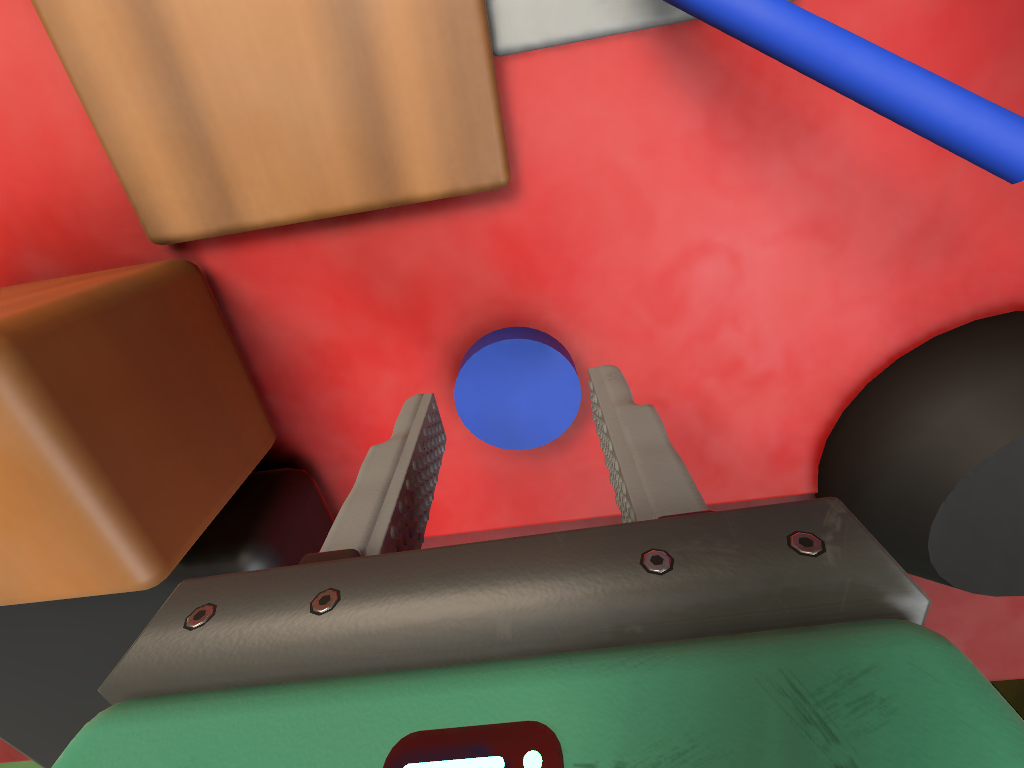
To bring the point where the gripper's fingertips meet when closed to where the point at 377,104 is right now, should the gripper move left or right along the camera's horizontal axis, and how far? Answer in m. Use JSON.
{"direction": "left", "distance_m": 0.045}

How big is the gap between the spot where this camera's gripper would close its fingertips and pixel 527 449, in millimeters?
53

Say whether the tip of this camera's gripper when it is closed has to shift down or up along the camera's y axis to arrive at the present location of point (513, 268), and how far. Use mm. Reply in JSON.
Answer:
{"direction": "up", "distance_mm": 54}

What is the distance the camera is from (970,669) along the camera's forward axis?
0.049m

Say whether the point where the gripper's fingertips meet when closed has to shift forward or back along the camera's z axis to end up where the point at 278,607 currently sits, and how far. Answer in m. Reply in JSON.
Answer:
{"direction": "back", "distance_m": 0.092}

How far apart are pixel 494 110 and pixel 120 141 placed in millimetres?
129

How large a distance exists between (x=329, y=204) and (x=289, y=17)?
0.054 m

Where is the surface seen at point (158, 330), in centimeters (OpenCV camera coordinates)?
(-12.0, -1.8, 15.9)

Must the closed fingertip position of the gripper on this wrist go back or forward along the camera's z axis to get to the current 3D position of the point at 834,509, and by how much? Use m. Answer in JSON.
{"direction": "back", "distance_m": 0.094}

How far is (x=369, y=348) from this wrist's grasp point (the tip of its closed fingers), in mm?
78

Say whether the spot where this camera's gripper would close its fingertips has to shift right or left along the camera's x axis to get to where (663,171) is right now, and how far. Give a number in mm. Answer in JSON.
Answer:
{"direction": "right", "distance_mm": 55}

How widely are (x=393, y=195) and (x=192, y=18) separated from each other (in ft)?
0.250

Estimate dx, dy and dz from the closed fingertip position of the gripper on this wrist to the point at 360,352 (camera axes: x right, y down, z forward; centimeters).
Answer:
(-6.7, -2.1, 4.2)

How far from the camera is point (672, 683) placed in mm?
52

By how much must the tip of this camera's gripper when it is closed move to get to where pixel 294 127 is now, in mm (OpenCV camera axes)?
(-75, -94, -6)

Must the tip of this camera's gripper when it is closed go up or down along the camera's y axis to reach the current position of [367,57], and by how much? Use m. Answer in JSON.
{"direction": "up", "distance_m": 0.111}

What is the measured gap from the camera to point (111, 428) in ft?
0.451

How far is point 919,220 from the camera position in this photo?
180 mm

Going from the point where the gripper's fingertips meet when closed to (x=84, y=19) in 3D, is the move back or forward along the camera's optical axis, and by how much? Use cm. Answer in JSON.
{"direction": "back", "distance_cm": 1.8}

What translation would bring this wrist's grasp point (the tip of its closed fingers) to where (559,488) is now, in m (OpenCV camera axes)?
(0.023, 0.046, 0.075)
